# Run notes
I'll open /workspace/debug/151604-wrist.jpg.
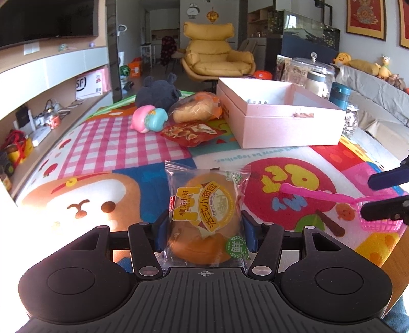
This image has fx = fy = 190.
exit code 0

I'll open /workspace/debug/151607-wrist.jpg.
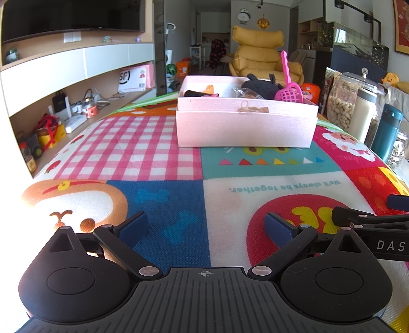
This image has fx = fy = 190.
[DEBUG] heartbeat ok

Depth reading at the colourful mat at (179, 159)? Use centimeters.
23.2
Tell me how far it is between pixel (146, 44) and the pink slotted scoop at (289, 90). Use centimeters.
181.4
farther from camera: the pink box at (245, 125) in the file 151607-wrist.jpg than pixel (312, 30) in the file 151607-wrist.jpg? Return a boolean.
false
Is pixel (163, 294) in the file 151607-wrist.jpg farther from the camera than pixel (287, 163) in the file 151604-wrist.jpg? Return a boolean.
false
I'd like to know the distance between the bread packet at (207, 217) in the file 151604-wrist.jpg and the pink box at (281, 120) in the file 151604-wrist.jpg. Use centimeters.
19.5
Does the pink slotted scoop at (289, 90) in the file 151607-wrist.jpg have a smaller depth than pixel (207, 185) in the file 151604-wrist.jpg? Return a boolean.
false
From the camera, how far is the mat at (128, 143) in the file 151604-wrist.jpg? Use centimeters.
28.0
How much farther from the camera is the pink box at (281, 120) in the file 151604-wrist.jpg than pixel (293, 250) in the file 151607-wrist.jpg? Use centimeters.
18.2
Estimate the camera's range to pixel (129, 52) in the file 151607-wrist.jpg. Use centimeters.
128.7
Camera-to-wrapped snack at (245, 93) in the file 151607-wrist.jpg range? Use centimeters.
31.9
